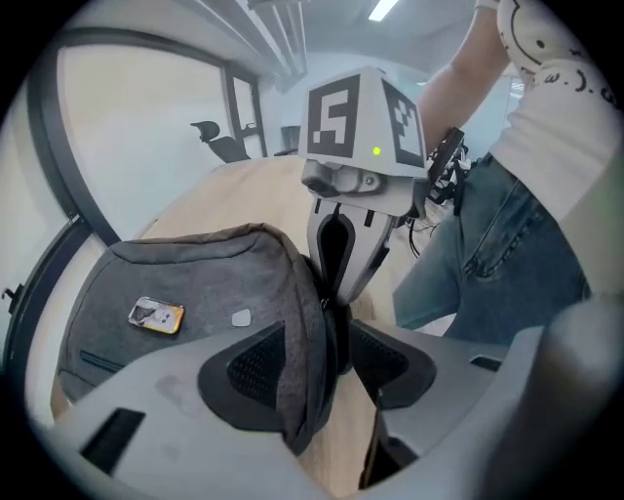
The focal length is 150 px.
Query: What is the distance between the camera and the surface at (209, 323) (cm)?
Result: Maybe 14.2 cm.
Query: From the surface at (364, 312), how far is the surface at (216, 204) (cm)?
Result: I'd say 48.6 cm.
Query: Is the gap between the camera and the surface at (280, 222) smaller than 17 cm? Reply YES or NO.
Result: NO
